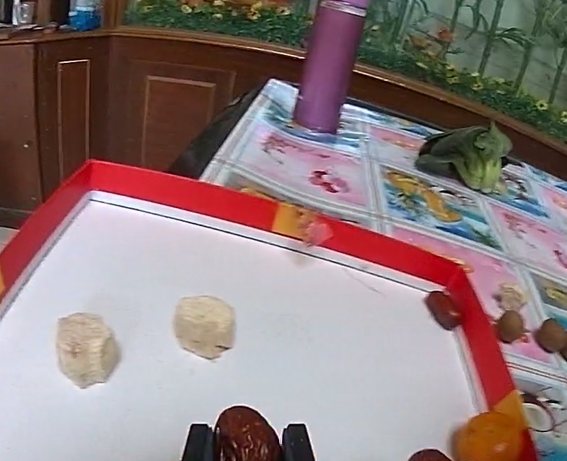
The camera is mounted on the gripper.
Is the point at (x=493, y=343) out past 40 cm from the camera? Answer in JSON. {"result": false}
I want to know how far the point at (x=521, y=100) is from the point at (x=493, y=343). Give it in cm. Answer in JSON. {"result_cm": 146.9}
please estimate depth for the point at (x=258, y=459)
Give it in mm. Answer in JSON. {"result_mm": 104}
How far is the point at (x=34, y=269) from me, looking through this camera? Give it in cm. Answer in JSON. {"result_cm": 20.8}
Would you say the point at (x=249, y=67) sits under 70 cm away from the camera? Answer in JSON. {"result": false}
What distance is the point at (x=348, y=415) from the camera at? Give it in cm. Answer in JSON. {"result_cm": 18.9}
